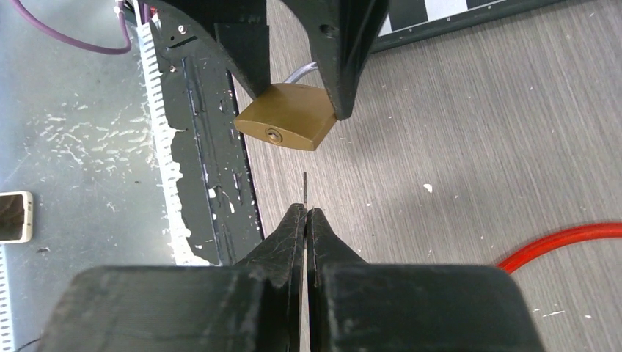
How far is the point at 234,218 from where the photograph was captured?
1.268ft

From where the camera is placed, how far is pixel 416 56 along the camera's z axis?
0.329 meters

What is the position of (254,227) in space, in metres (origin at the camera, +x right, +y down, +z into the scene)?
(-0.070, 0.060, 0.378)

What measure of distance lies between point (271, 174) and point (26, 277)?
449 mm

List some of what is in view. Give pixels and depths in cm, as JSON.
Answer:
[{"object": "keyhole", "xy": [273, 133], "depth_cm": 21.2}, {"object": "key", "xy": [304, 189], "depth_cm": 34.8}]

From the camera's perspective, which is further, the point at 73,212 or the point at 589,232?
the point at 73,212

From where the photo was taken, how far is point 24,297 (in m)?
0.492

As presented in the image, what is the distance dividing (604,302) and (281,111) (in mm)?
317

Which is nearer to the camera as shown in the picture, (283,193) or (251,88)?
(251,88)

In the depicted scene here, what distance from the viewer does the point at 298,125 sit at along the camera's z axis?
20.5 cm

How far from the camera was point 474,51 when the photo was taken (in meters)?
0.312

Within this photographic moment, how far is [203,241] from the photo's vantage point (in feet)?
1.299

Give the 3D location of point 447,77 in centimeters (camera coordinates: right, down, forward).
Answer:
(13.6, -10.1, 31.9)

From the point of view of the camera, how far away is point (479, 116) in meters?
0.308

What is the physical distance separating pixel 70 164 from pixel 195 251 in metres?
0.258

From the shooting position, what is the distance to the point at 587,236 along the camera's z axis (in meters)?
0.268

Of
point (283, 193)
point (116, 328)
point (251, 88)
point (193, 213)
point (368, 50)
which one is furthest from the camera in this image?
point (193, 213)

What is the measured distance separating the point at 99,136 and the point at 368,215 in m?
0.404
